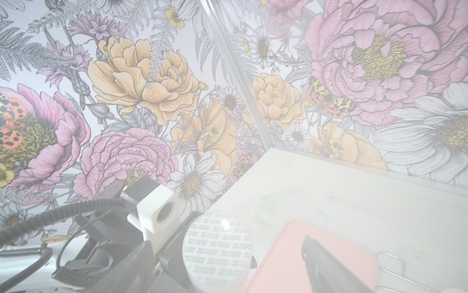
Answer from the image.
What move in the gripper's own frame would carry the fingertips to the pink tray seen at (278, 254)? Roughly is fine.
It needs 0.13 meters right, 0.35 meters down and 0.23 meters forward.
